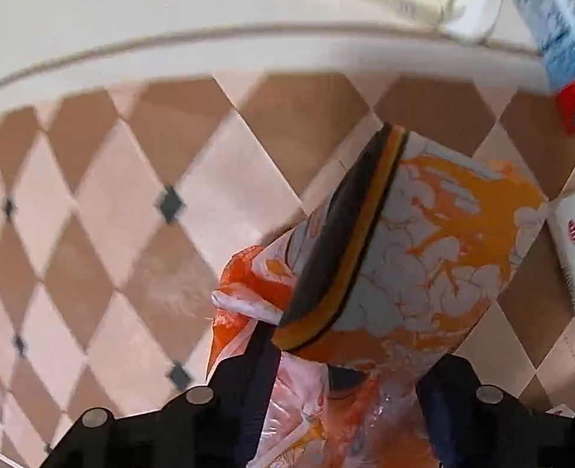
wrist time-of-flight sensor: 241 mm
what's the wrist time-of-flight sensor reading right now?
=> it's reading 241 mm.
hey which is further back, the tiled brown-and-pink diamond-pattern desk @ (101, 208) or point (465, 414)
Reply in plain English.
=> The tiled brown-and-pink diamond-pattern desk @ (101, 208) is deeper.
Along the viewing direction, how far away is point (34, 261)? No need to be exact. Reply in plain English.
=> The depth is 17 cm.
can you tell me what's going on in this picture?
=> a crumpled orange and white plastic wrapper is between dark gripper fingers above a patterned surface, with a few other items partly visible at the edges.
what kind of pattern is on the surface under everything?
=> it has a pattern of brown and pale pink diamonds with small dark diamonds at some of the corners.
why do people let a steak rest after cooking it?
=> resting helps the meat hold onto its juices when you cut it.
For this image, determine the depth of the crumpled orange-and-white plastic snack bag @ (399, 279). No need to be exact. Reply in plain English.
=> Estimated at 7 cm.
